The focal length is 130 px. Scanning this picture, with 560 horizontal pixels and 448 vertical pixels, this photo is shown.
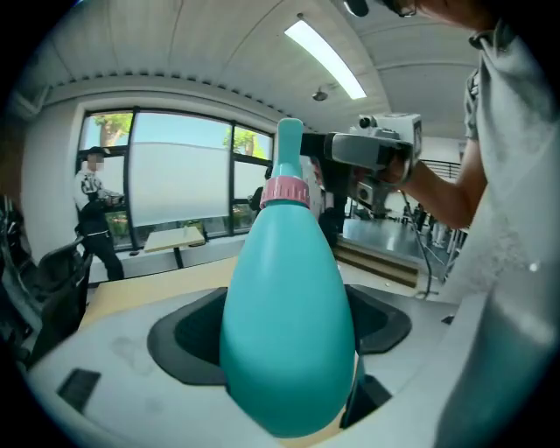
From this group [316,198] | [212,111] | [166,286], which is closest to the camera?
[166,286]

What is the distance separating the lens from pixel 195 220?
6.946 ft

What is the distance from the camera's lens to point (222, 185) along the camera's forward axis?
2.320 m

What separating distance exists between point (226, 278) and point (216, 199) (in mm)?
2018

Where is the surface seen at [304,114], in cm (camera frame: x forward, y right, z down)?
(227.7, 46.3, -226.7)

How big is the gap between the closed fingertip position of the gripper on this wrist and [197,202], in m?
2.518

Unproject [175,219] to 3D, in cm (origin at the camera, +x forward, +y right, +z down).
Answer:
(188.2, -181.6, -6.2)

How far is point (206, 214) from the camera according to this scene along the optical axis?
2235 mm

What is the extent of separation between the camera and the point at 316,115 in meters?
2.260

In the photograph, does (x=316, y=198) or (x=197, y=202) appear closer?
(x=197, y=202)

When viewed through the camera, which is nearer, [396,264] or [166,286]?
[166,286]

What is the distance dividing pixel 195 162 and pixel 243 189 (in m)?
1.040

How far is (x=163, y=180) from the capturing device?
1631mm

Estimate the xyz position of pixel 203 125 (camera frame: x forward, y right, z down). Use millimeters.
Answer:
(1812, -1397, -1721)

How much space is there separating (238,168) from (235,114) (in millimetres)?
1009

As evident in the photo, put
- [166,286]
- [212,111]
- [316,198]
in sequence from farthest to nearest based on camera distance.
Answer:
[316,198]
[212,111]
[166,286]

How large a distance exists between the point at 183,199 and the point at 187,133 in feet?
3.713

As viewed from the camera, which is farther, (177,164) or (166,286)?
(177,164)

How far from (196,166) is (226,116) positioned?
1.065 m

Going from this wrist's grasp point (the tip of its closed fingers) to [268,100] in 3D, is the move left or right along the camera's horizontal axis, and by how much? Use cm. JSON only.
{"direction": "left", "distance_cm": 26.9}

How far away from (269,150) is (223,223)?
1.900 m

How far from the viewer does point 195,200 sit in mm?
2053

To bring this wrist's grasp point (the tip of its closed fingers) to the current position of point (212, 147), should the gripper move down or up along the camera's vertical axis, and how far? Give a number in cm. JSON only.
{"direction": "up", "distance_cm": 141.6}

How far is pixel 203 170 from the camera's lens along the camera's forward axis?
80.02 inches

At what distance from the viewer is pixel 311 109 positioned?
2.087 m

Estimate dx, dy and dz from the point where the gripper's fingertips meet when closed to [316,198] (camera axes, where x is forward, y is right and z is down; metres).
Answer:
(2.862, 0.769, -0.625)

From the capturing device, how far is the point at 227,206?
2.473 m
